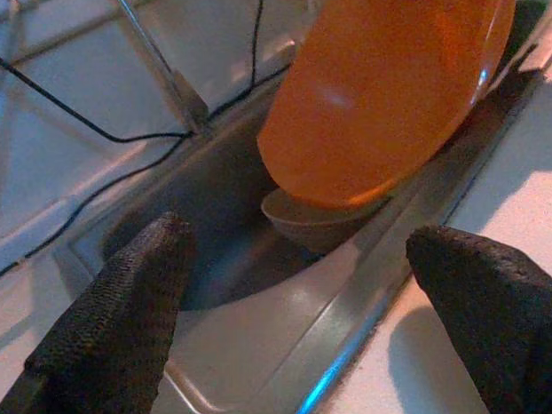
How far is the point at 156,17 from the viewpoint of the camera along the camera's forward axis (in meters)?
0.538

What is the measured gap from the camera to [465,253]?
77mm

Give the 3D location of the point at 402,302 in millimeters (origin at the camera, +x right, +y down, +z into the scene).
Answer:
(47, 35, 132)

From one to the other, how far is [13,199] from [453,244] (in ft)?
1.729

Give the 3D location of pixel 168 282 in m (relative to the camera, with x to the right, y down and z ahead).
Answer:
(-0.025, 0.017, 0.082)

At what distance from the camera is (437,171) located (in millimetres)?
186

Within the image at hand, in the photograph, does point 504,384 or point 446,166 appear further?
point 446,166

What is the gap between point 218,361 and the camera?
152 mm

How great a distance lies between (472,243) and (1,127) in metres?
0.526

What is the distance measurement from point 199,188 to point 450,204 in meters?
0.380

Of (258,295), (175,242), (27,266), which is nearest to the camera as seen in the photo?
(175,242)

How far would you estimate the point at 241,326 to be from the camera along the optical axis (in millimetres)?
164

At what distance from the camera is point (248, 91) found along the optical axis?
2.051 feet

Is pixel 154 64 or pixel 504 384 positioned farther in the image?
pixel 154 64

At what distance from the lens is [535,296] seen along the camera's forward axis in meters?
0.060

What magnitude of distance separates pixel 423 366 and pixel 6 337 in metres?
0.333

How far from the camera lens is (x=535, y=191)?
15.0cm
